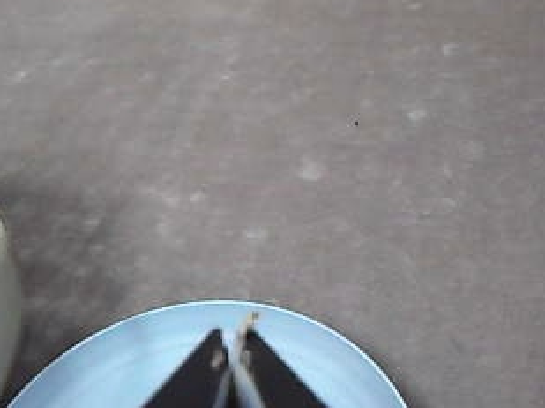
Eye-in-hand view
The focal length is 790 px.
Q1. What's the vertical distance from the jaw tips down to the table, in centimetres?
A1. 22.1 centimetres

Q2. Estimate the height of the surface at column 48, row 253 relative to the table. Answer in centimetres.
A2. 0.0 centimetres

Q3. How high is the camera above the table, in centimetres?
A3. 32.7 centimetres

